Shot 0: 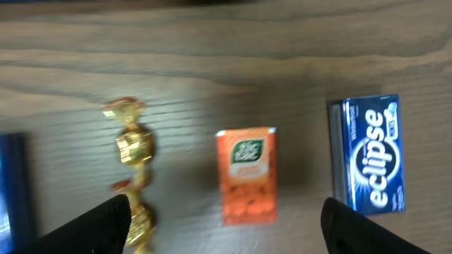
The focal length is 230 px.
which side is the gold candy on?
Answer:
left
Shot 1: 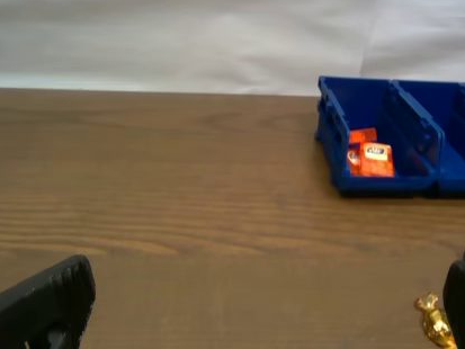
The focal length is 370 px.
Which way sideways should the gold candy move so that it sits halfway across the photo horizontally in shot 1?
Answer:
left
